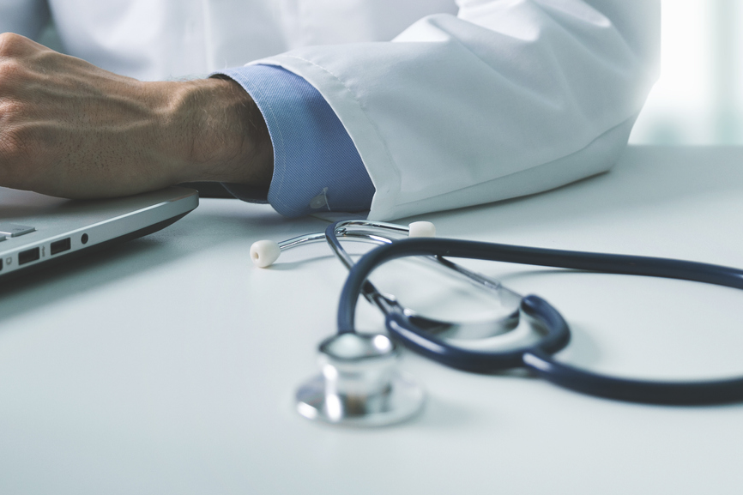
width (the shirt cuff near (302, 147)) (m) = 0.117
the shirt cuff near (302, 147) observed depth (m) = 0.930
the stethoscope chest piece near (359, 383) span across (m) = 0.050
